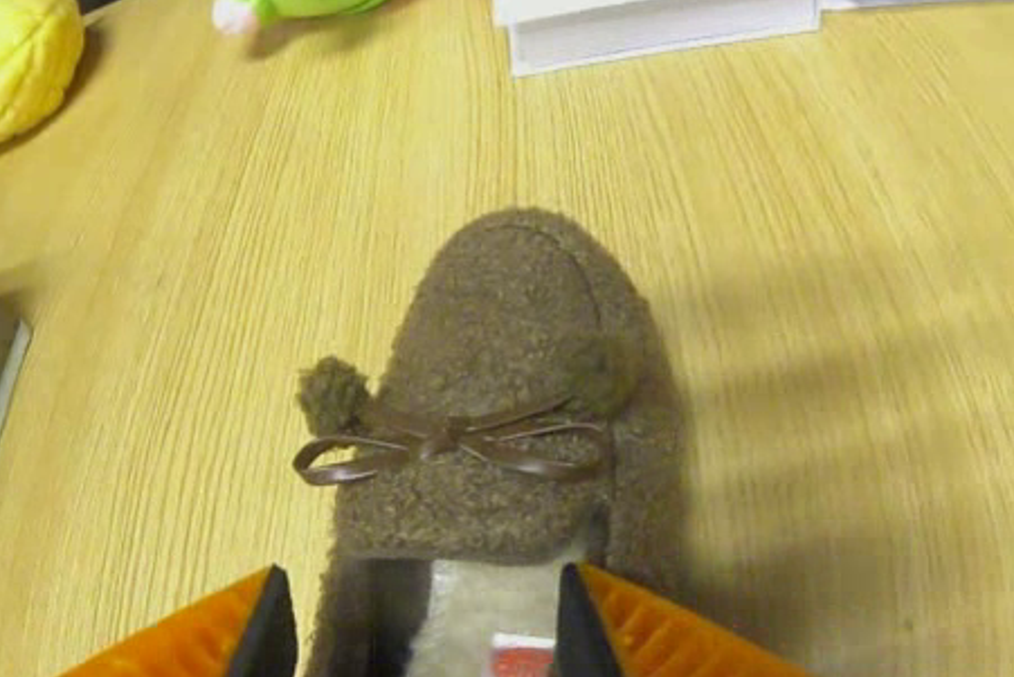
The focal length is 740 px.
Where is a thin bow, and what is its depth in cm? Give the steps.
Position in the image: (394, 437)
Edges: (306, 444), (609, 438)
Span in the image = √((609 − 306)² + (444 − 438)²) = 303 px
True span ≈ 7.1 cm
Depth = focal length × true span / span in the image = 740 × 7.1 / 303 = 17.3 cm
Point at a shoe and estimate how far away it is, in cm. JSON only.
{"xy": [493, 459], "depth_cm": 15.6}
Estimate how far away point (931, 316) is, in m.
0.220
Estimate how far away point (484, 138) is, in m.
0.354
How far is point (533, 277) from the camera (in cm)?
20.3
